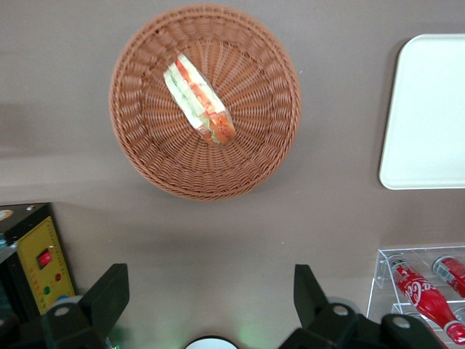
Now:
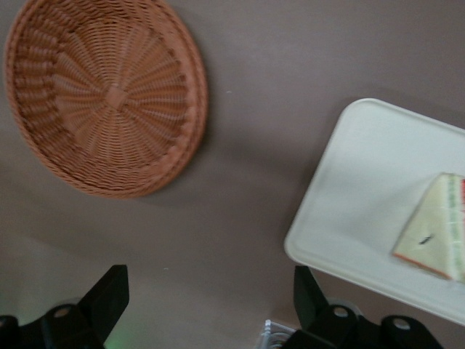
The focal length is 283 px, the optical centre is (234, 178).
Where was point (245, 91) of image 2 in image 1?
[315, 66]
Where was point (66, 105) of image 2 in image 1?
[161, 133]
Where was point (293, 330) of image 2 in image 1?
[402, 249]
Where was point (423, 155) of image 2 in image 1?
out of view
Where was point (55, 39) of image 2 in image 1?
[140, 79]
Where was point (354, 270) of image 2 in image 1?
[439, 179]
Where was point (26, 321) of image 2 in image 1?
[166, 341]
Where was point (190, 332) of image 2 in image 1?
hidden
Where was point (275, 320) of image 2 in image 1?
[386, 247]
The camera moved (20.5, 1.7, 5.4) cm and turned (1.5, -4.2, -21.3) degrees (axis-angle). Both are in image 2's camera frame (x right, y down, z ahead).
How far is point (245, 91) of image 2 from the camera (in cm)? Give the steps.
Same point in image 1: (315, 66)
Lens distortion: small
With the camera's turn undone = (315, 66) rotated by (-1.5, 4.2, 21.3) degrees = (372, 113)
Disparity in x = 372 - 245 = 127 px
Pixels from centre = 372 - 234 = 138 px
Depth = (focal length * move right - pixels from centre * move ahead) / disparity = (283 * 20.5 - 138 * 5.4) / 127 = (5801.5 - 745.2) / 127 = 5056.3 / 127 = 39.8 cm
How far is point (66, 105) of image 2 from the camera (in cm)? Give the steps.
Same point in image 1: (161, 133)
Lens distortion: small
With the camera's turn undone = (161, 133) rotated by (-1.5, 4.2, 21.3) degrees = (202, 122)
Disparity in x = 202 - 66 = 136 px
Pixels from centre = 202 - 234 = -32 px
Depth = (focal length * move right - pixels from centre * move ahead) / disparity = (283 * 20.5 - (-32) * 5.4) / 136 = (5801.5 - (-172.8)) / 136 = 5974.3 / 136 = 43.9 cm
